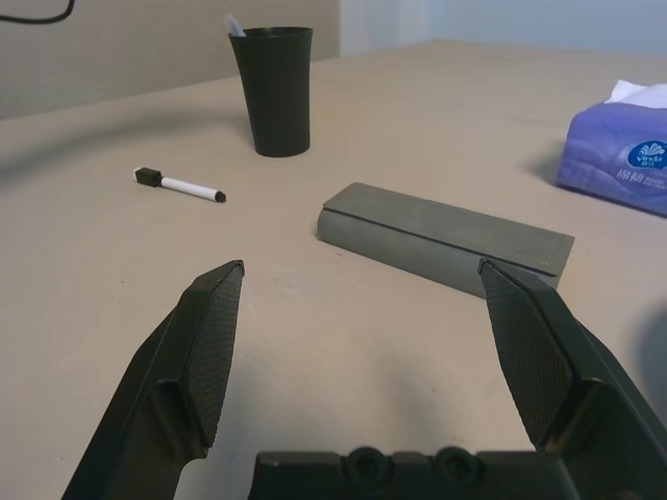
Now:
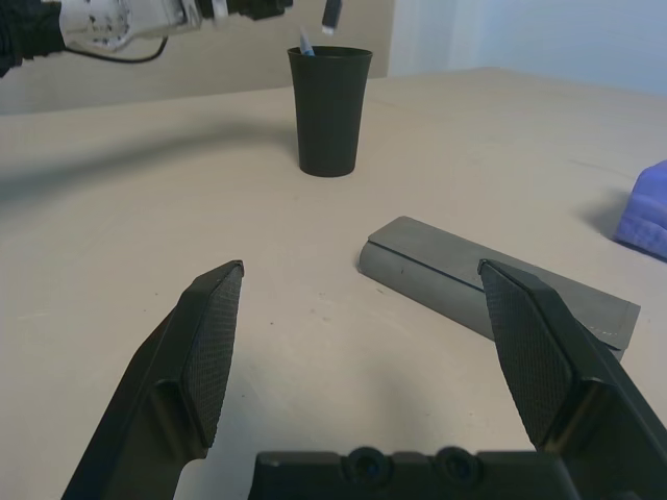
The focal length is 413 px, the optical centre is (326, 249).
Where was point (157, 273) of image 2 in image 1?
[120, 263]
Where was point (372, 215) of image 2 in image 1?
[328, 186]
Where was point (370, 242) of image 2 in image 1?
[326, 209]
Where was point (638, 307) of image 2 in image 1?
[572, 238]
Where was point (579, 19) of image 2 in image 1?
out of view
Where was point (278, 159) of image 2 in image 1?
[233, 145]
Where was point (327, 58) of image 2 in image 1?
[268, 38]
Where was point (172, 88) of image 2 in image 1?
[120, 87]
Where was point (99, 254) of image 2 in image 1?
[59, 252]
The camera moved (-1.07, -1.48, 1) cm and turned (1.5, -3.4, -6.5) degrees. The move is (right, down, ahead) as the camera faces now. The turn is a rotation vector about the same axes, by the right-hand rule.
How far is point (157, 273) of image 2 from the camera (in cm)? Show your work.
Same point in image 1: (120, 263)
Lens distortion: small
Corrected for the turn = (120, 263) rotated by (-1.5, 3.4, 6.5) degrees = (149, 252)
Disparity in y = 252 - 273 = -21 px
Pixels from centre = 252 - 249 = 3 px
Depth = (focal length · move down - pixels from centre · move ahead) / disparity = (413 · (-1.48) - 3 · 1) / (-21) = (-611.24 - 3) / (-21) = -614.24 / (-21) = 29.2 cm
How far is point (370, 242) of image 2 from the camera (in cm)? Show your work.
Same point in image 1: (326, 209)
Lens distortion: small
Corrected for the turn = (326, 209) rotated by (-1.5, 3.4, 6.5) degrees = (354, 221)
Disparity in y = 221 - 242 = -21 px
Pixels from centre = 221 - 249 = -28 px
Depth = (focal length · move down - pixels from centre · move ahead) / disparity = (413 · (-1.48) - (-28) · 1) / (-21) = (-611.24 - (-28)) / (-21) = -583.24 / (-21) = 27.8 cm
